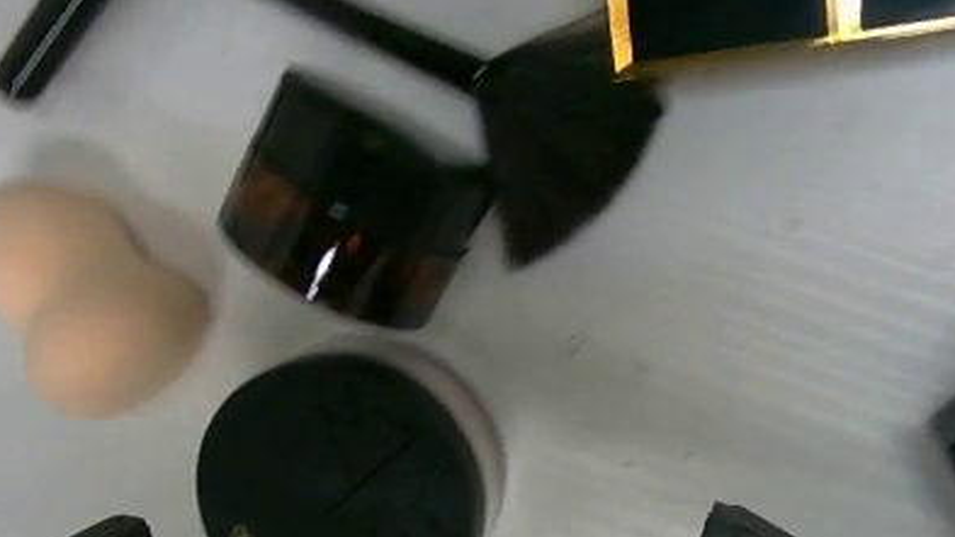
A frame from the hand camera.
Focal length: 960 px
Of the two objects, the small dark jar and the black compact, the one with the shorter real length is the small dark jar.
The answer for where the black compact is vertically in the image relative to the small dark jar is down.
The small dark jar is the target; the vertical direction the peach sponge needs to travel in the image is up.
direction to move the small dark jar to reach the peach sponge, left or right: left
If the robot picked up the peach sponge, it would carry it to the black compact by moving it to the right in the frame.
